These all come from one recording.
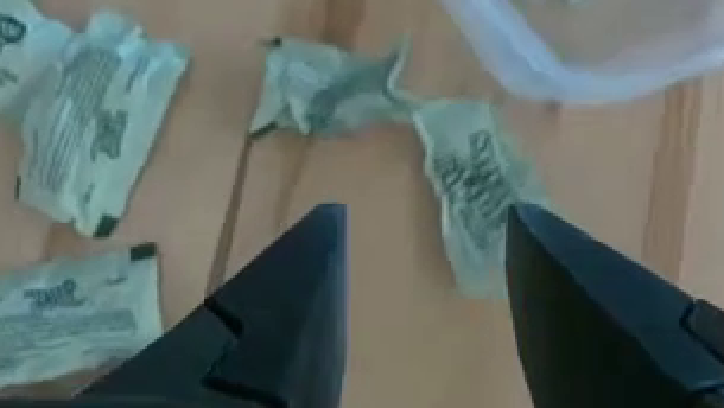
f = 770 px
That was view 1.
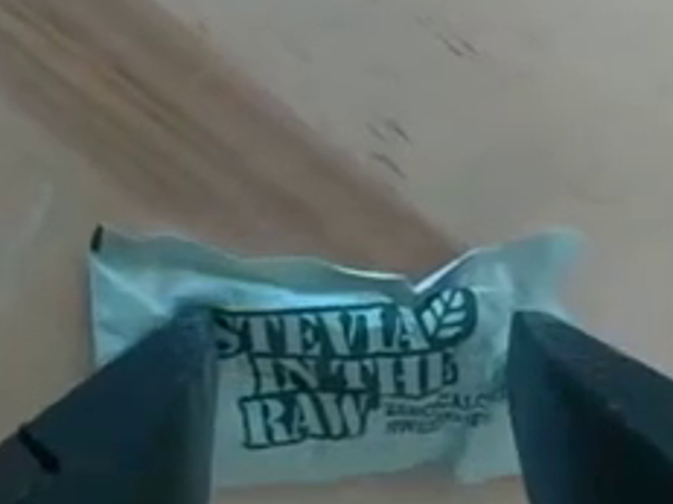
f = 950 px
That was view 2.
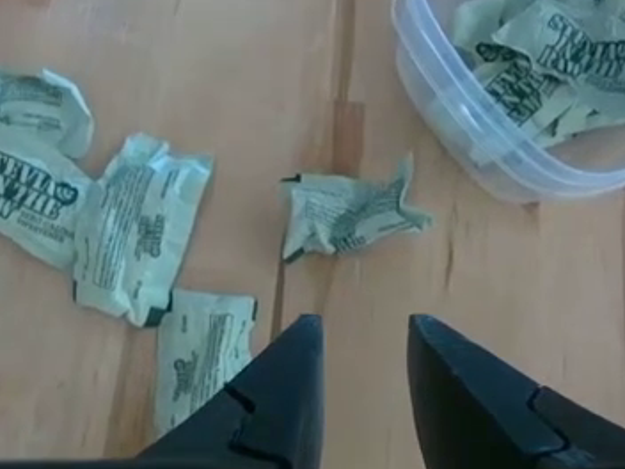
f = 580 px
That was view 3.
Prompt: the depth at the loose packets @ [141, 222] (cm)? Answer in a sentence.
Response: Judging by eye, the loose packets @ [141, 222] are 17.2 centimeters from the camera.

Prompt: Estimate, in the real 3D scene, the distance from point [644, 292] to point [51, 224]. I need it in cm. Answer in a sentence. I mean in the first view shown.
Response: The direct distance between point [644, 292] and point [51, 224] works out to 16.5 centimeters.

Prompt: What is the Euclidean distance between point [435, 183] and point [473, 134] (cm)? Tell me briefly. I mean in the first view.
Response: Point [435, 183] and point [473, 134] are 1.8 centimeters apart.

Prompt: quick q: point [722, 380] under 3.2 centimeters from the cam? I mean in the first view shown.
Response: No.

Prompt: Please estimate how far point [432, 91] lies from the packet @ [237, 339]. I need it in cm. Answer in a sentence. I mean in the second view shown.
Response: The packet @ [237, 339] lies at a distance from point [432, 91] of about 3.7 centimeters.

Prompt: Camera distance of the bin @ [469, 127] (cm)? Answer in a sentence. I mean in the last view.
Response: The image puts the bin @ [469, 127] at a depth of 15.9 centimeters.

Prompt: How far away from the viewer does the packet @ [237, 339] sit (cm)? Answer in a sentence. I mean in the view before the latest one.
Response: The camera sees the packet @ [237, 339] at a depth of 10.8 centimeters.

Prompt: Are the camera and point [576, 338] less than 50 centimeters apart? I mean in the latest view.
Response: Yes.

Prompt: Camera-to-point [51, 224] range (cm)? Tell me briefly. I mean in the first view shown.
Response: The camera sees point [51, 224] at a depth of 20.3 centimeters.

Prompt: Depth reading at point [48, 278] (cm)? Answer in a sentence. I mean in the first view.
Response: The estimated depth of point [48, 278] from the camera is 19.9 centimeters.

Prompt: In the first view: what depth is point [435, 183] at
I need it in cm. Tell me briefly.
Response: The depth at point [435, 183] is 21.6 centimeters.

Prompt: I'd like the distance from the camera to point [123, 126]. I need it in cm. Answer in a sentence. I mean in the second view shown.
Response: Seen from the camera, point [123, 126] lies at a depth of 10.4 centimeters.

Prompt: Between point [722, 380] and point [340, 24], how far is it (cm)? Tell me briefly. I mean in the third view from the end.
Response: From point [340, 24] to point [722, 380] it is 17.3 centimeters.

